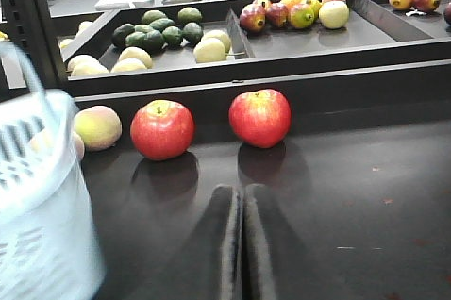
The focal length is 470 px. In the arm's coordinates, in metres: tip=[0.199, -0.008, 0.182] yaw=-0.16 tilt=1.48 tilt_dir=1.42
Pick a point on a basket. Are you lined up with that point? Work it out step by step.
Basket: pixel (23, 266)
Spot straight below the gripper: below the image
Offset right in the image ~ -0.197 m
Offset up in the image ~ 0.201 m
Image right, in the arm's axes = (cos(yaw), sin(yaw)) = (cos(-0.16), sin(-0.16)) = (0.987, -0.159)
Image up, in the arm's axes = (-sin(yaw), cos(yaw)) = (0.159, 0.987)
Move = offset right * image right + offset up * image up = -0.197 * (0.987, -0.159) + 0.201 * (0.159, 0.987) = (-0.162, 0.230) m
Target = tip + move = (0.199, -0.008) + (-0.162, 0.230) = (0.037, 0.222) m
Length of the move = sqrt((-0.162)**2 + 0.230**2) = 0.281 m
Lined up (within 0.02 m)? 0.281 >= 0.02, so no
